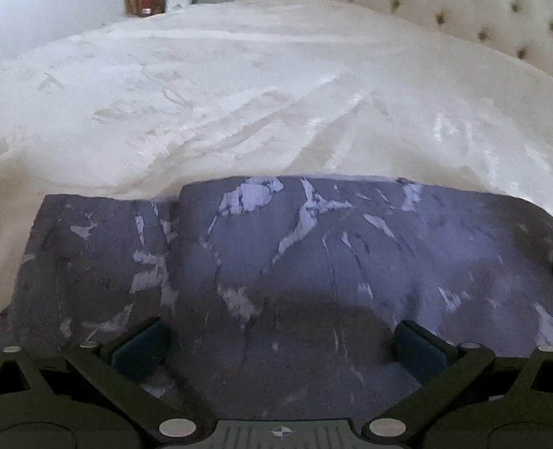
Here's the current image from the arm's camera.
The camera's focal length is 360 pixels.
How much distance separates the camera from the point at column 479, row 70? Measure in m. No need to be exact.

0.77 m.

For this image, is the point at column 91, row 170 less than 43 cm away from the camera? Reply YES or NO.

YES.

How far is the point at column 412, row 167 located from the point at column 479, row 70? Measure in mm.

696 mm.

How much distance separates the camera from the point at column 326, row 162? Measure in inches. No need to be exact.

12 in.

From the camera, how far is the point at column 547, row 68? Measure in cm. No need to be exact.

91 cm.

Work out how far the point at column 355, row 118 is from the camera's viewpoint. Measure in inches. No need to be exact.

16 in.

